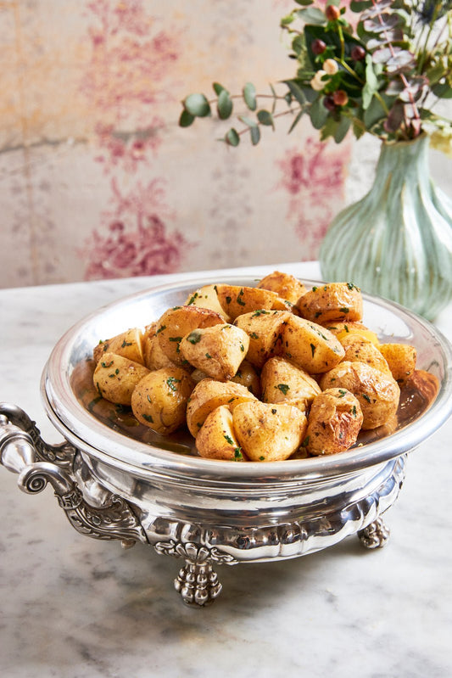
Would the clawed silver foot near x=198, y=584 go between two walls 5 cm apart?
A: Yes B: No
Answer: A
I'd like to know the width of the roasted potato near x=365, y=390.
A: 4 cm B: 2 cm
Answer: A
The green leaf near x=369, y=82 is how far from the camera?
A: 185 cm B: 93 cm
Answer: B
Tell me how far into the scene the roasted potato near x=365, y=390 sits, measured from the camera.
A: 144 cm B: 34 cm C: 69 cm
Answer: C
